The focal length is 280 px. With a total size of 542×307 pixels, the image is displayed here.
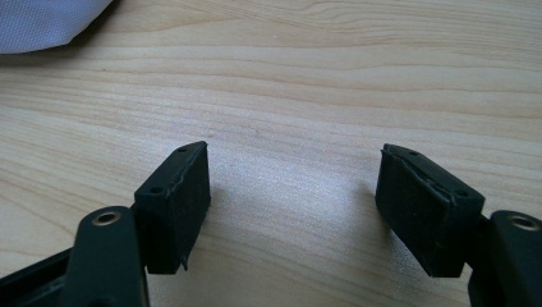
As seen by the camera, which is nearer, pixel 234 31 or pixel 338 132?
pixel 338 132

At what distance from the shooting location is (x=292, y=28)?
15.3 cm

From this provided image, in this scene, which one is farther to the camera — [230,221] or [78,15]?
[78,15]

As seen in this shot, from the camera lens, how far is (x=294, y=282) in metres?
0.092

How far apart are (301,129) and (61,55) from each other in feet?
0.423

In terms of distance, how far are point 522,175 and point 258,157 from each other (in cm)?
10.7

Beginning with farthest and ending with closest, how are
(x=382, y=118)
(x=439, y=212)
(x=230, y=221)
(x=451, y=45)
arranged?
(x=451, y=45) > (x=382, y=118) > (x=230, y=221) > (x=439, y=212)

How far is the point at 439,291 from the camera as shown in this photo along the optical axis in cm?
9.1

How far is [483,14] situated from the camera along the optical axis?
0.160 metres

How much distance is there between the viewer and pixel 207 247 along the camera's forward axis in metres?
0.097

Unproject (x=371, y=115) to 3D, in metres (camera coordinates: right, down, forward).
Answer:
(0.045, -0.017, 0.125)

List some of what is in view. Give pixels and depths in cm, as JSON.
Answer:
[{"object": "case", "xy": [44, 19], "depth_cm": 12.5}]

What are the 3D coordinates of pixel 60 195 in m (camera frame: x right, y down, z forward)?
(-0.081, 0.016, 0.106)

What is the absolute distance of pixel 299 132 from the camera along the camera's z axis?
0.395 ft

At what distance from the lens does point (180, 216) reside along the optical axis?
6.9cm

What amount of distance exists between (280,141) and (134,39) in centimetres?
10.0

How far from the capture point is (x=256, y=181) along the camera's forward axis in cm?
10.9

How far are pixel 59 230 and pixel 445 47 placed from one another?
7.68 inches
